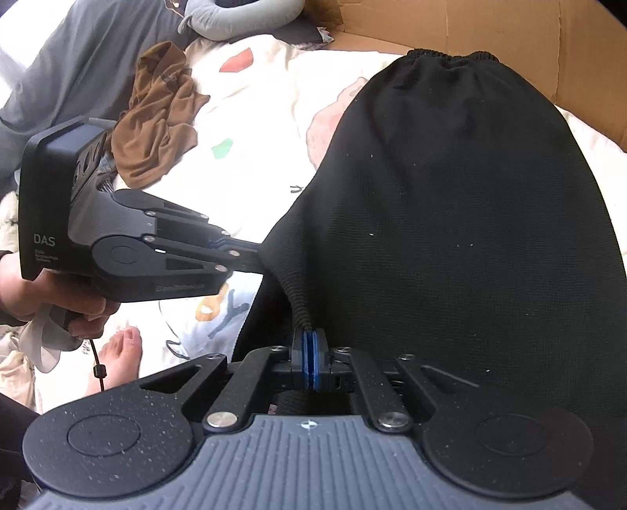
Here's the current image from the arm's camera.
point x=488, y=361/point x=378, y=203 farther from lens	Point x=378, y=203
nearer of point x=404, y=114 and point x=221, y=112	Point x=404, y=114
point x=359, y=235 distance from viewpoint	23.4 cm
